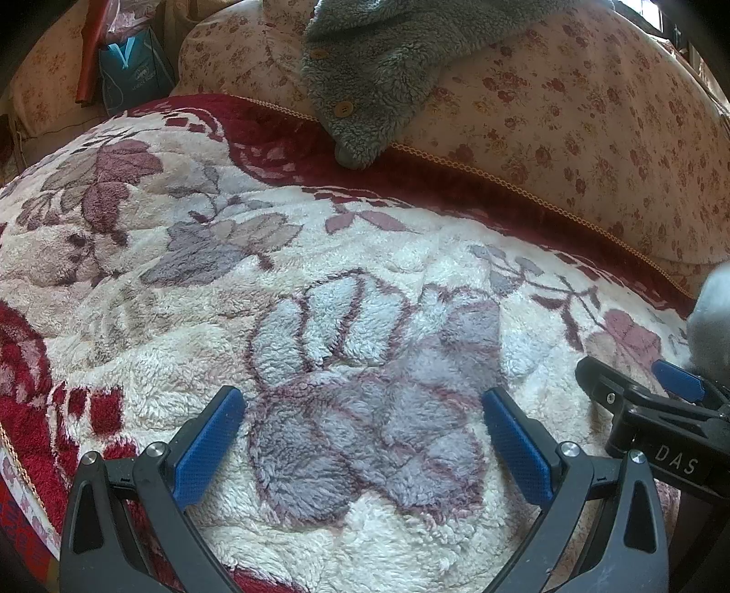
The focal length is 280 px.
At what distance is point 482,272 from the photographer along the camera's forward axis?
0.176 meters

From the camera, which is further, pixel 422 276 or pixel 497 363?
pixel 422 276

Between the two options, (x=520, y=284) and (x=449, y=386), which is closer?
(x=449, y=386)

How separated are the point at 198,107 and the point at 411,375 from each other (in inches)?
17.28

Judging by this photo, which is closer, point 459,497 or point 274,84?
point 459,497

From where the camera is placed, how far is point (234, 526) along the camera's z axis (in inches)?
2.64

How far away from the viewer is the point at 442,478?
0.255 feet

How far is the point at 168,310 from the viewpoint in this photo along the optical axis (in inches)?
5.38

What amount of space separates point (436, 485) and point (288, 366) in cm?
7.6

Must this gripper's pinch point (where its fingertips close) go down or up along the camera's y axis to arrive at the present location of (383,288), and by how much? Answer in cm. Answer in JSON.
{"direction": "up", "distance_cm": 4.5}

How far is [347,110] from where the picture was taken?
0.298 m

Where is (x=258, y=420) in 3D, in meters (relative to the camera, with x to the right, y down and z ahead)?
(-0.041, 0.044, 0.097)

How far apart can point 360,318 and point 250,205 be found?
0.656ft

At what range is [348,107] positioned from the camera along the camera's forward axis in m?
0.296

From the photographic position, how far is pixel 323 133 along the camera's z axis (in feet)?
1.046

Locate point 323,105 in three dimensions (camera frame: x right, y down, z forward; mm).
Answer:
(-53, -272, 306)

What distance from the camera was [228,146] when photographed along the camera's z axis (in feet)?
0.937

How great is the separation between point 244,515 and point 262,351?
2.86 inches

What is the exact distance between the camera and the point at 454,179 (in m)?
0.309

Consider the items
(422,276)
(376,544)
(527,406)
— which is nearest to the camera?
(376,544)

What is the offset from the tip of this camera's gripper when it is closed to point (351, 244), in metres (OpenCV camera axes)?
(-0.008, -0.078, 0.064)

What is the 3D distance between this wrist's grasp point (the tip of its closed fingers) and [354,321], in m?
0.028

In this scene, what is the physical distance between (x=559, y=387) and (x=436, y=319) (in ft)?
0.246

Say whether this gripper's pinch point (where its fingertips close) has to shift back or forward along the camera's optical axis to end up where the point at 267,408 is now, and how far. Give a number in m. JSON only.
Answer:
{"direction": "back", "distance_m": 0.030}

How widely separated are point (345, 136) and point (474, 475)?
357 mm

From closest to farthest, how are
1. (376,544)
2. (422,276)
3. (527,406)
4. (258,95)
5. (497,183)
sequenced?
(376,544)
(527,406)
(422,276)
(497,183)
(258,95)

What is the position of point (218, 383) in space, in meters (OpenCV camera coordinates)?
(-0.063, 0.034, 0.107)
